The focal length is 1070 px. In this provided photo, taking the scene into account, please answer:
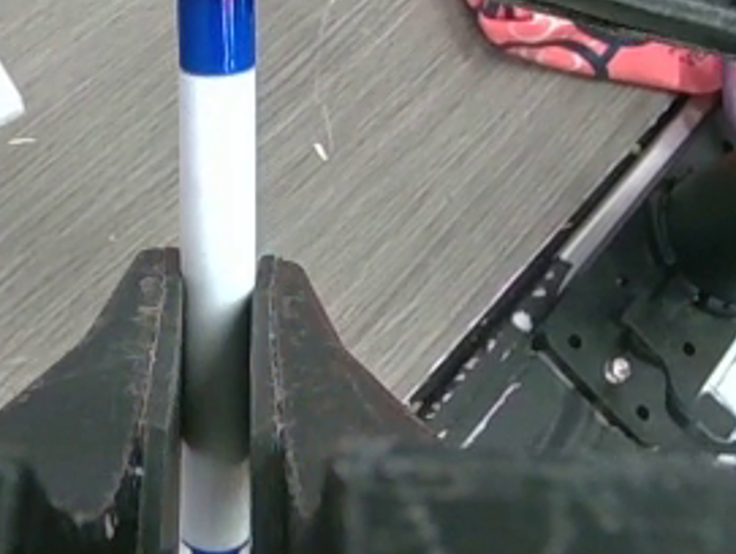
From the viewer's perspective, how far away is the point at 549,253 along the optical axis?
0.49 metres

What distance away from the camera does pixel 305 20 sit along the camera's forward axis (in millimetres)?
463

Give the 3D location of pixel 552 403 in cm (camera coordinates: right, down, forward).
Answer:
(7.4, 5.1, 46.1)

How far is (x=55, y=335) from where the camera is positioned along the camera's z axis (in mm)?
382

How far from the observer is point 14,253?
0.38 metres

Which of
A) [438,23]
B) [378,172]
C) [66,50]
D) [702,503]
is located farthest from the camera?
[438,23]

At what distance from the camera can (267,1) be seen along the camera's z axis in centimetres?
45.8

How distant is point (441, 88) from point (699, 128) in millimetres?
135

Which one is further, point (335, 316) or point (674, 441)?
point (674, 441)

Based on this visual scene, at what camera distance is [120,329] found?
0.11m

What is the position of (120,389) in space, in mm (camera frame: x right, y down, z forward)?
(-22, 10, 95)

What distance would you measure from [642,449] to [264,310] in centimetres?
37.6

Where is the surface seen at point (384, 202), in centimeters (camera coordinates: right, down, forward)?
(0.6, -3.2, 45.4)

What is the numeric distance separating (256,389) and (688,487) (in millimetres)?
74

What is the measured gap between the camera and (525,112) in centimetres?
49.8

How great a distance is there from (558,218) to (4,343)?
0.814 ft

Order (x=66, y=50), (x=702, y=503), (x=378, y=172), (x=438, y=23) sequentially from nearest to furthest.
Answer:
(x=702, y=503) → (x=66, y=50) → (x=378, y=172) → (x=438, y=23)

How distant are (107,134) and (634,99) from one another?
0.852ft

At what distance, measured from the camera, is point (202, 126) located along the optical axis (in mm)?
118

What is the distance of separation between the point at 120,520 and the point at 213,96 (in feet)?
0.18

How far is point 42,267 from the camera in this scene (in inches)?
15.18

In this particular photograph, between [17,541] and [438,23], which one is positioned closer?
[17,541]

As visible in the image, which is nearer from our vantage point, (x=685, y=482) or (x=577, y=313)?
(x=685, y=482)
